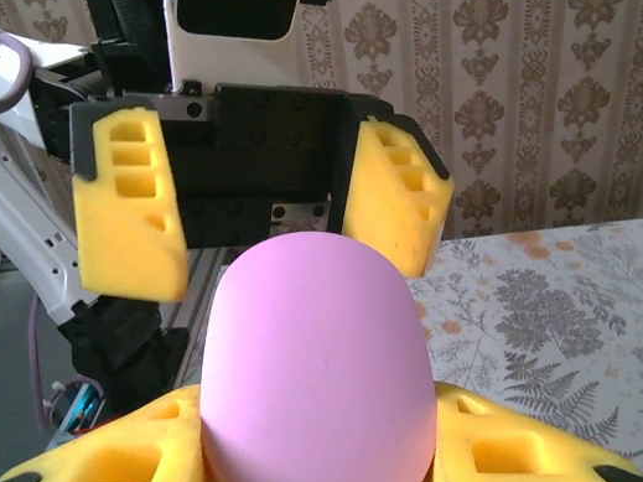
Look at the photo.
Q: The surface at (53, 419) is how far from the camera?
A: About 21.2 inches.
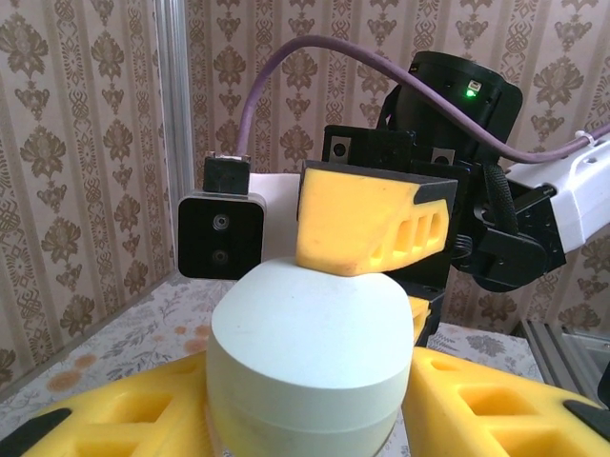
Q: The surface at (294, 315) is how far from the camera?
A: About 2.8 inches.
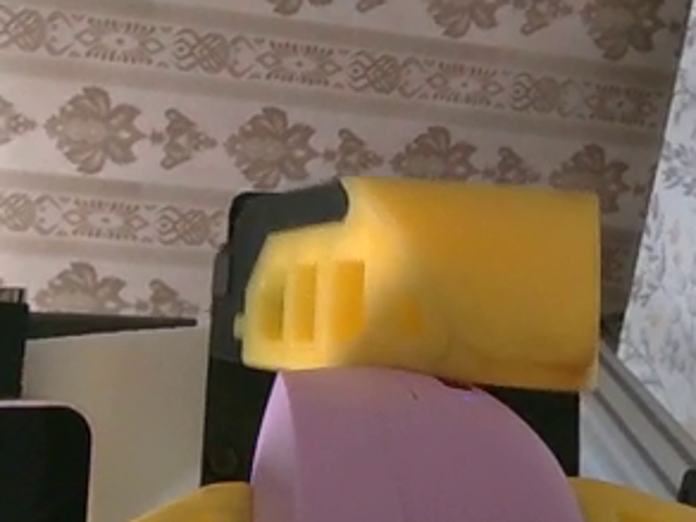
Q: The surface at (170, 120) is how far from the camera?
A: About 28.6 inches.
